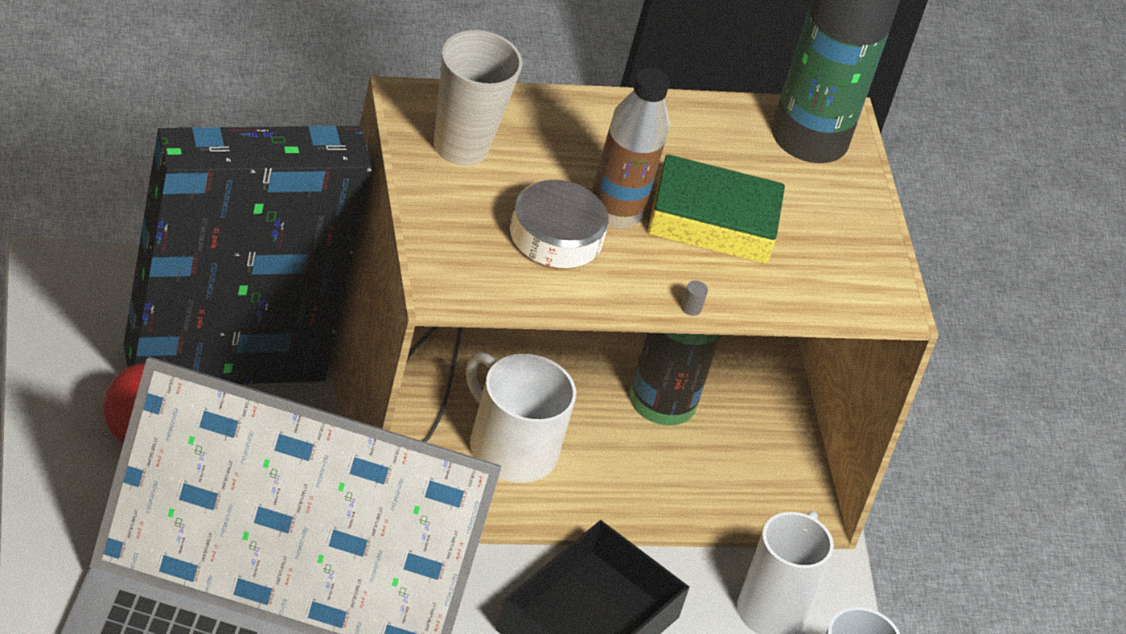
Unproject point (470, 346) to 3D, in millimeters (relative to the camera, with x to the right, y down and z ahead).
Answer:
(-91, 29, 3571)

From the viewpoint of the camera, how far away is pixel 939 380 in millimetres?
4636

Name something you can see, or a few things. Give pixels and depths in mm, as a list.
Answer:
- tray (596, 591): 3390 mm

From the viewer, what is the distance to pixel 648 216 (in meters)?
3.316

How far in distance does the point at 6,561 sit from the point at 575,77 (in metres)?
1.783

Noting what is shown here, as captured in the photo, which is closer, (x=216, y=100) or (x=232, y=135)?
(x=232, y=135)

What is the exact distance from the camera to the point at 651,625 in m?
3.332

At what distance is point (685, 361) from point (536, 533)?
0.225 m

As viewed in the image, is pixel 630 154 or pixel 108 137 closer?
pixel 630 154

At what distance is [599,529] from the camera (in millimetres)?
3399

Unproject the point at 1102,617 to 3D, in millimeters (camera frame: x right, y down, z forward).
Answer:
(653, 364, 4409)

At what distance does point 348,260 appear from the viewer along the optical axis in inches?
133.48

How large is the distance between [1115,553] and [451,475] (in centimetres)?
148.6

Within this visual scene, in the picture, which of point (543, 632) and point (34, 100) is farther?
point (34, 100)

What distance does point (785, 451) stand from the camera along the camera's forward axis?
3556mm

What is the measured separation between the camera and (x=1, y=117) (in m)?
4.633

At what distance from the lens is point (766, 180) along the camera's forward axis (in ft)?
10.908

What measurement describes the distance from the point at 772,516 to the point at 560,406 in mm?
230
